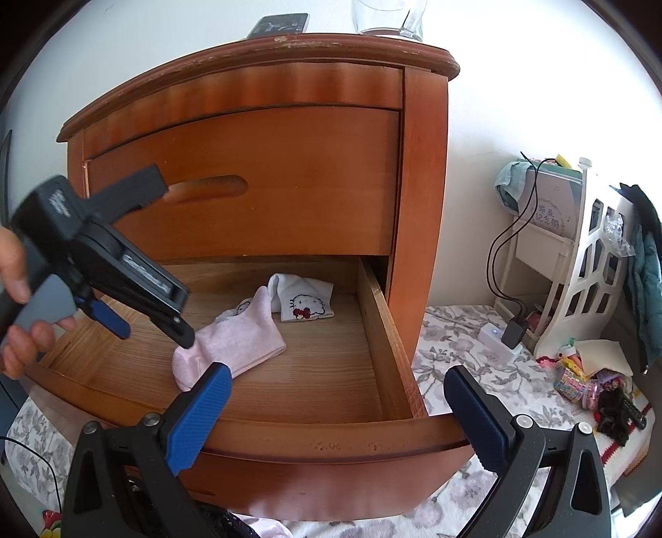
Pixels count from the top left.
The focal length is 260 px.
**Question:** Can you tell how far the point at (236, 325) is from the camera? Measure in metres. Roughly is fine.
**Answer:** 0.26 m

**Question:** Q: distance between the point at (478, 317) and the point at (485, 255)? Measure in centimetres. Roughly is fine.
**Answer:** 18 cm

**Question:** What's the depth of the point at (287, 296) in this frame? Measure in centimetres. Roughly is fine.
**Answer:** 32 cm

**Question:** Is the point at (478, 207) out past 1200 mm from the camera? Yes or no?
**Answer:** No

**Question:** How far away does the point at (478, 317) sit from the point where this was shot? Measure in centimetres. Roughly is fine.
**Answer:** 63 cm

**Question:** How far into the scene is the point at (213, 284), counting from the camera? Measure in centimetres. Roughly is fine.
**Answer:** 37 cm

